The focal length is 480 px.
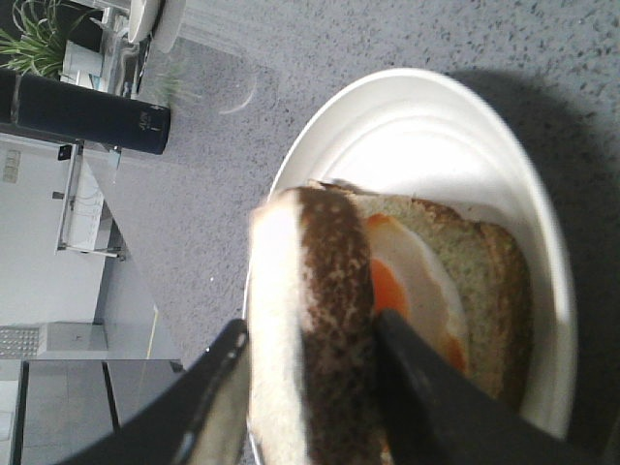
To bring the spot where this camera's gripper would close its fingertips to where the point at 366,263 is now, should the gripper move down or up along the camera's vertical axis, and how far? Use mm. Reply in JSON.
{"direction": "up", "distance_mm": 22}

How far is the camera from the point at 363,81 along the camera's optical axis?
21.1cm

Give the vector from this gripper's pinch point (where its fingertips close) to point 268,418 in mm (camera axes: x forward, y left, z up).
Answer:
(3, 12, -17)

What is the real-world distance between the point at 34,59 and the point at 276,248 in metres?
2.01

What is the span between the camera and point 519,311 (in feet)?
0.48

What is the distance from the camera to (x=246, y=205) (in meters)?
0.38

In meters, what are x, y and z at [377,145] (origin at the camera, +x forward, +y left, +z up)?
(0.230, -0.034, 0.036)

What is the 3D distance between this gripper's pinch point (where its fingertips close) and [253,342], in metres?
0.02

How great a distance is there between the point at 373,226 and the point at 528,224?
0.05 metres

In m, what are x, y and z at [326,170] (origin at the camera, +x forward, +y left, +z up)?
(0.260, -0.011, 0.028)

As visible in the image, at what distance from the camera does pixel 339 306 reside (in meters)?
0.11

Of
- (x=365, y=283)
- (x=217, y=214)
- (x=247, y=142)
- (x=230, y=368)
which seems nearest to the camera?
(x=230, y=368)

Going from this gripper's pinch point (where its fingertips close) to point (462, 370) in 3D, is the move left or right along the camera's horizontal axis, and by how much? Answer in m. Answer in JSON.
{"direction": "right", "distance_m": 0.042}

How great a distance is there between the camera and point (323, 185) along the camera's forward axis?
253mm

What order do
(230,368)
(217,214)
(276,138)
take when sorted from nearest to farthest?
1. (230,368)
2. (276,138)
3. (217,214)

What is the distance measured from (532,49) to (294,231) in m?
0.12

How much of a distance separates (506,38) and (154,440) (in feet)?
0.59

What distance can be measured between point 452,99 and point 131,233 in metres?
0.75

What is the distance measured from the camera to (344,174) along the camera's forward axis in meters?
0.25

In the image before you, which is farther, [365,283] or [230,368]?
[365,283]

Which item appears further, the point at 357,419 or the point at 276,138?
the point at 276,138

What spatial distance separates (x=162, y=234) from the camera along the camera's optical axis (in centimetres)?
62.4

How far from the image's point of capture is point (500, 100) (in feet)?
0.60

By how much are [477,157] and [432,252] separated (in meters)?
0.05

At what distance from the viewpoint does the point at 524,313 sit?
148 millimetres

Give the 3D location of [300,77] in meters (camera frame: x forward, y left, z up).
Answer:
(0.333, 0.004, 0.100)
